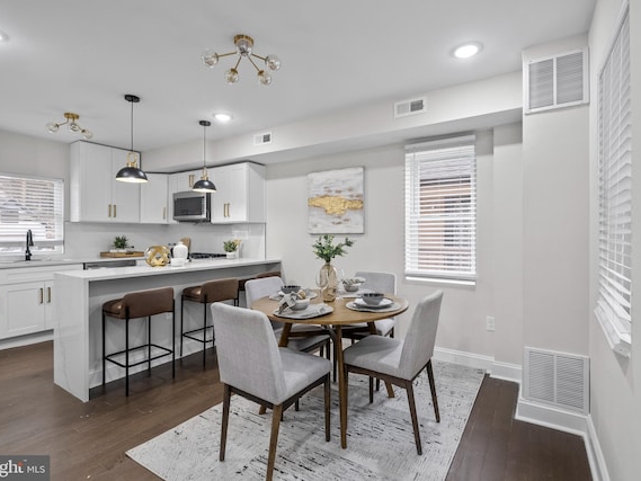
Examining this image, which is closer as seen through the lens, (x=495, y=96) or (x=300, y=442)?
(x=300, y=442)

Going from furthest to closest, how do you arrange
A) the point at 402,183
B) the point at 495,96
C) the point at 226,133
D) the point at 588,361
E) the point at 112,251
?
the point at 112,251, the point at 226,133, the point at 402,183, the point at 495,96, the point at 588,361

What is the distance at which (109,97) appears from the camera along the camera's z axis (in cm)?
336

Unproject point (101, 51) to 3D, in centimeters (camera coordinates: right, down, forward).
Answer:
(-157, -136, 252)

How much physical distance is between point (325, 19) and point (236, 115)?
1907mm

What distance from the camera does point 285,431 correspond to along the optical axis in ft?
7.29

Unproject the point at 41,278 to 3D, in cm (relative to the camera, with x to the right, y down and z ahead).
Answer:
(-338, 46, 426)

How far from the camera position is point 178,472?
188 cm

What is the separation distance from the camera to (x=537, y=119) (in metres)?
2.31

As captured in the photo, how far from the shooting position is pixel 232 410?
2.53 m

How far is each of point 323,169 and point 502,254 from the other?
7.52ft

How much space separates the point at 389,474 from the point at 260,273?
3133 mm

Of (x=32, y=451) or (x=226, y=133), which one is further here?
(x=226, y=133)

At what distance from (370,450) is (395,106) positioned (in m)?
2.86

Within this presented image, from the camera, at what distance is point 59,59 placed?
2642 millimetres

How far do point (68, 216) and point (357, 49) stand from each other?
4.78m

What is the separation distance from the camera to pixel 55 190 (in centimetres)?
495

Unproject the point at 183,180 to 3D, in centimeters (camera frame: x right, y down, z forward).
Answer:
(-213, -93, 540)

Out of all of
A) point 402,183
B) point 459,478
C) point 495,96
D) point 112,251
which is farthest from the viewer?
point 112,251

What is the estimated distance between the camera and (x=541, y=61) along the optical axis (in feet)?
7.66

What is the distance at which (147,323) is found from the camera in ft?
11.0

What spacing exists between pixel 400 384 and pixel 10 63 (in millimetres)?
3680
